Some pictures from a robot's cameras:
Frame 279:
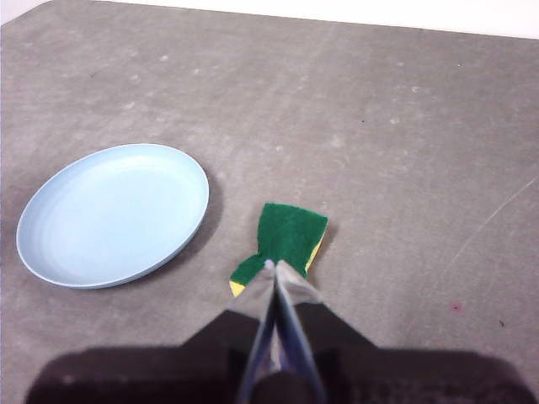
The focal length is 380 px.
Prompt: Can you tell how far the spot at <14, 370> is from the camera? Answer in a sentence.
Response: Its depth is about 322 mm.

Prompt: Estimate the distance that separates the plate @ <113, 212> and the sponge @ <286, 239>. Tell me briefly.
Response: Looks like 207 mm.

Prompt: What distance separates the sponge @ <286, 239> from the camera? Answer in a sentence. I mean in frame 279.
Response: The camera is 349 mm from the sponge @ <286, 239>.

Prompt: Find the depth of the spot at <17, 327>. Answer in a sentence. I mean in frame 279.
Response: It's about 348 mm away.

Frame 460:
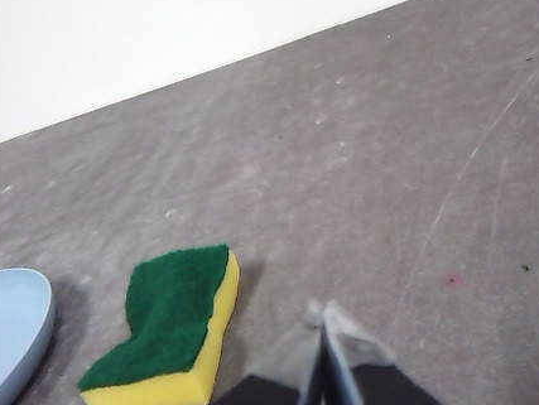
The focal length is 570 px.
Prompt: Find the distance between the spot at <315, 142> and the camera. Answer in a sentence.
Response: Its depth is about 487 mm.

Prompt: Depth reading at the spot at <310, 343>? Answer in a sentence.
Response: I'd say 107 mm.

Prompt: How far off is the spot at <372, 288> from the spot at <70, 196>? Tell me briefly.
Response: About 405 mm, straight-line.

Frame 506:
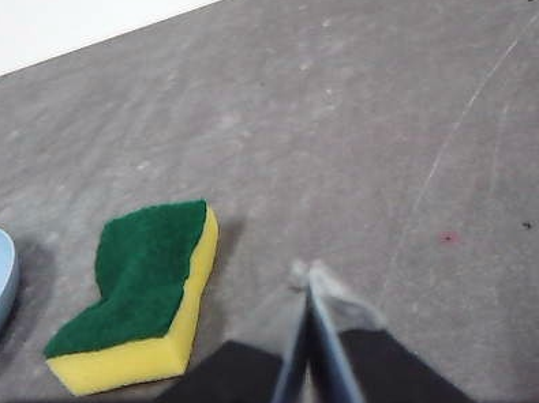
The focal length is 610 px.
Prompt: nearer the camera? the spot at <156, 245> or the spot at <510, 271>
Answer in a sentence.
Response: The spot at <510, 271> is closer.

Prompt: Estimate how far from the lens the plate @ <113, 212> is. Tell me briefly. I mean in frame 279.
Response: Depth: 426 mm.

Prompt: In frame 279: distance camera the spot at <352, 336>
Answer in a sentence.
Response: That's 84 mm.

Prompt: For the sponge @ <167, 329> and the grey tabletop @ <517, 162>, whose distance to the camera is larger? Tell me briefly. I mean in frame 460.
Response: The grey tabletop, I'd say.

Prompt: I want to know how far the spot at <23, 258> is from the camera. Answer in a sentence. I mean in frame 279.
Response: That's 372 mm.

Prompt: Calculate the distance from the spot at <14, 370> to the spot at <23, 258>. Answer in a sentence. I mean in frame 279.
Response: It comes to 104 mm.

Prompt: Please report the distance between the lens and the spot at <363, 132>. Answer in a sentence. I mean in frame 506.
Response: That's 397 mm.

